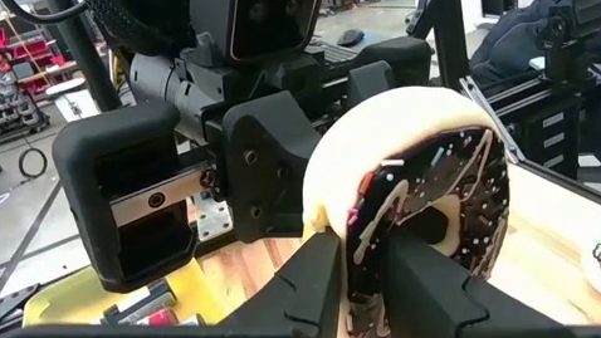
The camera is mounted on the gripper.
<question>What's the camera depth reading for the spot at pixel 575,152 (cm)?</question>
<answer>69.8 cm</answer>
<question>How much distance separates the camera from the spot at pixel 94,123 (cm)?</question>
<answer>12.7 cm</answer>
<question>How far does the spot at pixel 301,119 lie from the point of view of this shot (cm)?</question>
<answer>15.0 cm</answer>
